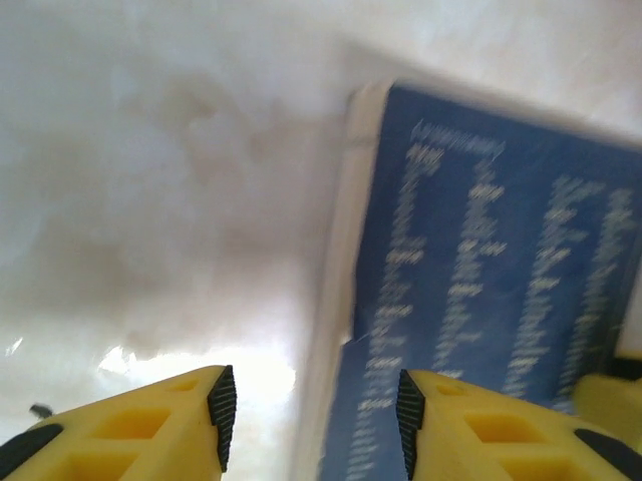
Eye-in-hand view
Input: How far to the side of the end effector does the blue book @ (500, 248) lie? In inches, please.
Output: right 2.3 in
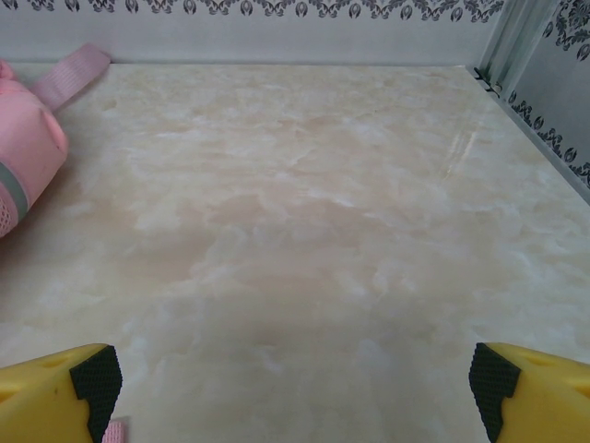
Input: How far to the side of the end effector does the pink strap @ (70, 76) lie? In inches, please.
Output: left 8.2 in
